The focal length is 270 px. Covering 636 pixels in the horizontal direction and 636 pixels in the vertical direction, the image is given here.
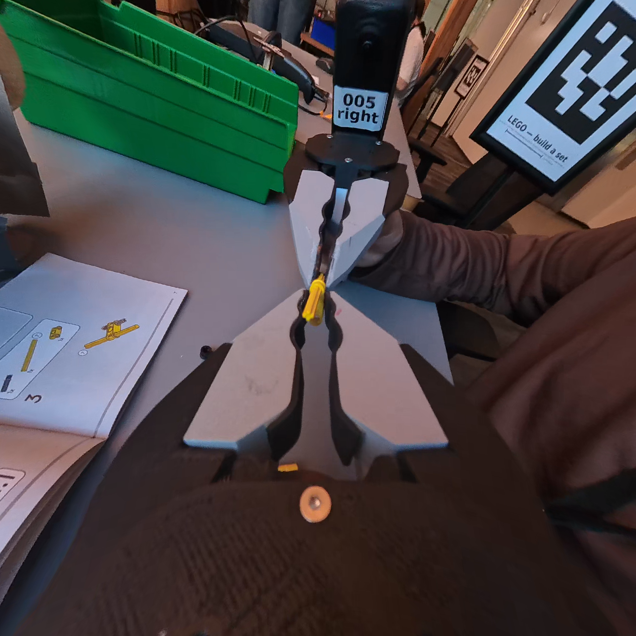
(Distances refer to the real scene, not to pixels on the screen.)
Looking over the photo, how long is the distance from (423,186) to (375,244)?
2.162 feet

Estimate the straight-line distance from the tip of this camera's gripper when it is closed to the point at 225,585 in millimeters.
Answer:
125

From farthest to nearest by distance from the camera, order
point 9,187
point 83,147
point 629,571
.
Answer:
point 83,147, point 9,187, point 629,571

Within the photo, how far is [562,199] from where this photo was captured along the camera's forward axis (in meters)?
4.08

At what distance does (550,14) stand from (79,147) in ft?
21.16

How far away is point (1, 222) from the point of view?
0.14 m

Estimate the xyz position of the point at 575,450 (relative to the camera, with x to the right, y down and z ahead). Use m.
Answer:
(0.198, 0.102, 0.205)

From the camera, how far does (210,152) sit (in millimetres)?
307

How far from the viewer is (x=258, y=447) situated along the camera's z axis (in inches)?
2.61

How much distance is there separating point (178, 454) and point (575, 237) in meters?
0.42

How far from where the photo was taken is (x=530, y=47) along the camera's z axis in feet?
12.81

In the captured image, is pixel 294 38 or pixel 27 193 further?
pixel 294 38

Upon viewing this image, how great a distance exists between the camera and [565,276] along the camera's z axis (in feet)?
0.97

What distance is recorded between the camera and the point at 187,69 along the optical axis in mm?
397

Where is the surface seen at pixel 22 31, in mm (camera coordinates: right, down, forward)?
(-258, -251, 234)

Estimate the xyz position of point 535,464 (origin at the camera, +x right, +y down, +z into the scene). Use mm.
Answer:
(183, 123, 225)

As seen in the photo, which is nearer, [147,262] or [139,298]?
[139,298]

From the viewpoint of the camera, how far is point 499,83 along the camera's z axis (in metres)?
4.22

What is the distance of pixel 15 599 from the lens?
0.354 feet

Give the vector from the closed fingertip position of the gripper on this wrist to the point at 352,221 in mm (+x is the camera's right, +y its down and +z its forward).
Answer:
(21, -43, 9)

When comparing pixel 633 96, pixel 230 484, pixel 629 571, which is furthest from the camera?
pixel 633 96

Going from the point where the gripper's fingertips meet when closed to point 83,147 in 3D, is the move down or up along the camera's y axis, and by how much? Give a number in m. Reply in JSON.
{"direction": "up", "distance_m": 0.175}

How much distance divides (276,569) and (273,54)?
67.1cm

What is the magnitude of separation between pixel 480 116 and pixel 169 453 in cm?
603.4

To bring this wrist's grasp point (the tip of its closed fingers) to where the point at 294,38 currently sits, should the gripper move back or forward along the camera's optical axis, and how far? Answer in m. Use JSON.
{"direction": "forward", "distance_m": 1.436}

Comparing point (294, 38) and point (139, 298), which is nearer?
point (139, 298)

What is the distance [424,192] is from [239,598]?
891mm
